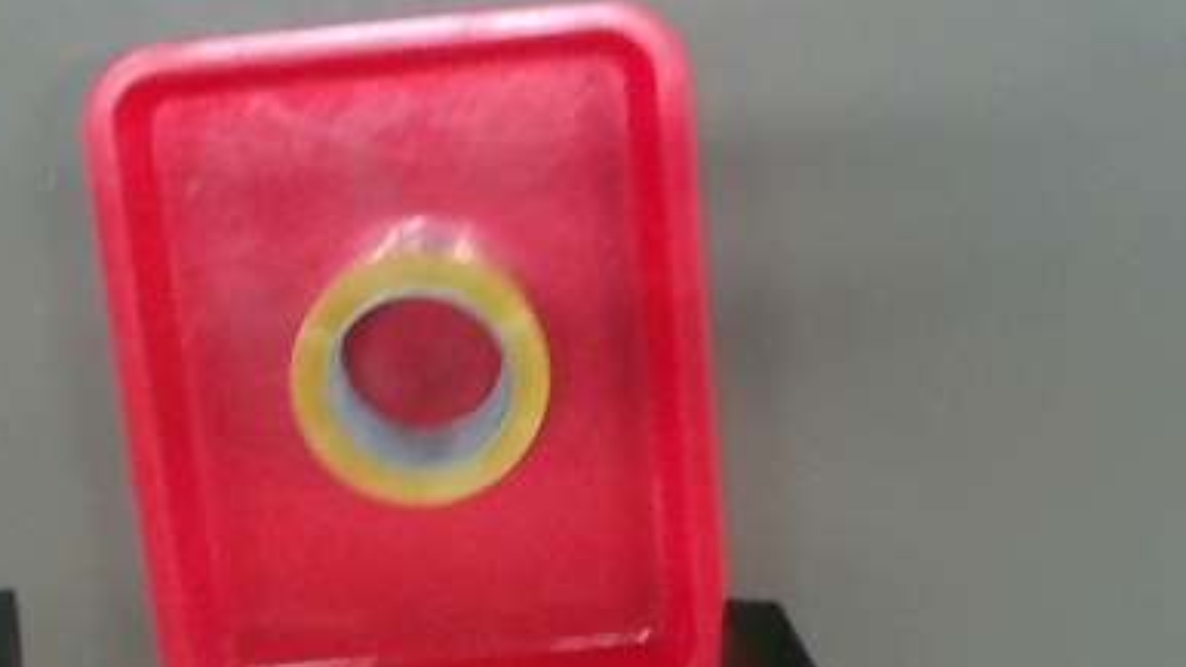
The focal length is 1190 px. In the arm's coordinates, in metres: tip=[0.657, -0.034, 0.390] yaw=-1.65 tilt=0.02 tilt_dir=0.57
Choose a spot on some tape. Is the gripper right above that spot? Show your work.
Tape: pixel (419, 376)
Going straight down, the gripper lands at: (434, 248)
Offset right in the picture: about -0.009 m
Offset up in the picture: about -0.068 m
Picture right, in the arm's axes = (cos(yaw), sin(yaw)) = (cos(-1.65), sin(-1.65)) = (-0.079, -0.997)
Picture up, in the arm's axes = (-sin(yaw), cos(yaw)) = (0.997, -0.079)
Move = offset right * picture right + offset up * picture up = -0.009 * (-0.079, -0.997) + (-0.068) * (0.997, -0.079) = (-0.067, 0.014) m
Goal = tip + move = (0.657, -0.034) + (-0.067, 0.014) = (0.590, -0.020) m
Distance to move = sqrt((-0.067)^2 + 0.014^2) = 0.068 m
Lined up (within 0.02 m)? 0.068 >= 0.02, so no
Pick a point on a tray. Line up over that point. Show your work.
Tray: pixel (192, 560)
Going straight down, the gripper lands at: (434, 248)
Offset right in the picture: about -0.116 m
Offset up in the picture: about -0.152 m
Picture right, in the arm's axes = (cos(yaw), sin(yaw)) = (cos(-1.65), sin(-1.65)) = (-0.079, -0.997)
Picture up, in the arm's axes = (-sin(yaw), cos(yaw)) = (0.997, -0.079)
Move = offset right * picture right + offset up * picture up = -0.116 * (-0.079, -0.997) + (-0.152) * (0.997, -0.079) = (-0.142, 0.128) m
Goal = tip + move = (0.657, -0.034) + (-0.142, 0.128) = (0.515, 0.094) m
Distance to move = sqrt((-0.142)^2 + 0.128^2) = 0.191 m
Lined up before moving (within 0.02 m)? 0.191 >= 0.02, so no
